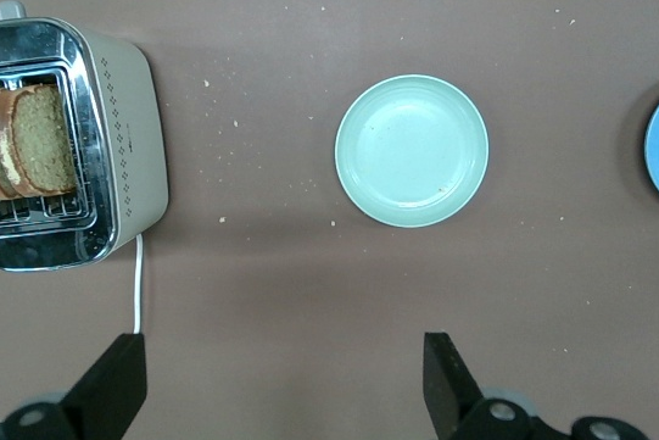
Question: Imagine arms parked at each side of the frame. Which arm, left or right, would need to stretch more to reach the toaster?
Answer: right

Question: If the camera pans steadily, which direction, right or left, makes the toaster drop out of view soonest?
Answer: right

